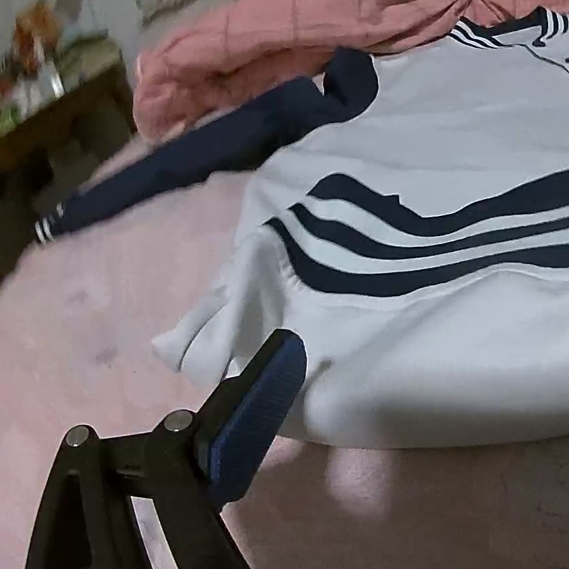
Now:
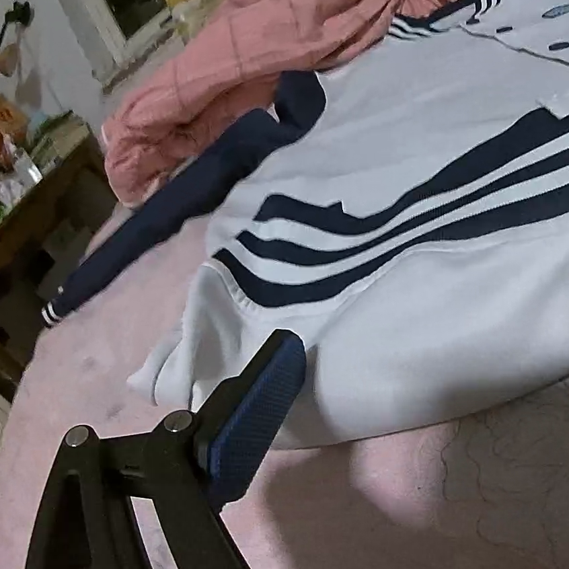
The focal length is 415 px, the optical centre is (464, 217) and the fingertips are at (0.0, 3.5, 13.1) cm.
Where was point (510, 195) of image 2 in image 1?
out of view
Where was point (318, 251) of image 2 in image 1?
[379, 244]
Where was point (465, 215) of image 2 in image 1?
[548, 243]
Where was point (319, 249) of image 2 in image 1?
[380, 242]
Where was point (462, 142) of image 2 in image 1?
[534, 165]
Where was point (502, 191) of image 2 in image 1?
out of view
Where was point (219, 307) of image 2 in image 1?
[268, 280]
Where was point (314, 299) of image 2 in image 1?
[373, 294]
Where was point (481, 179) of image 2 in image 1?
[562, 210]
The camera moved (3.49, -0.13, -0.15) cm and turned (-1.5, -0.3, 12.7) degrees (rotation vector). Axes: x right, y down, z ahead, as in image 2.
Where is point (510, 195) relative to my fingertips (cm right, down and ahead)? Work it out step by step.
Same point in image 1: out of view, so can't triangulate
Depth by eye ≈ 17.2 cm
Right of the camera = (x - centre x) * depth / focal length = (510 - 464) * 17.2 / 415 = 1.9 cm
Down from the camera = (y - centre y) * depth / focal length = (195 - 217) * 17.2 / 415 = -0.9 cm
Offset = (right, down, depth) - fingertips = (1.9, -0.9, 17.2) - (0.0, 3.5, 13.1) = (1.9, -4.4, 4.1) cm
Between the fingers? no
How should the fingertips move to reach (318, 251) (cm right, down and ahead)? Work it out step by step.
Same point in image 1: (379, 244)
Lens distortion: too large to triangulate
Depth by eye ≈ 18.4 cm
Right of the camera ≈ -6.8 cm
Down from the camera ≈ 1.6 cm
Offset = (right, down, depth) - fingertips = (-6.8, 1.6, 18.4) - (0.0, 3.5, 13.1) = (-6.8, -1.9, 5.3) cm
Between the fingers? no
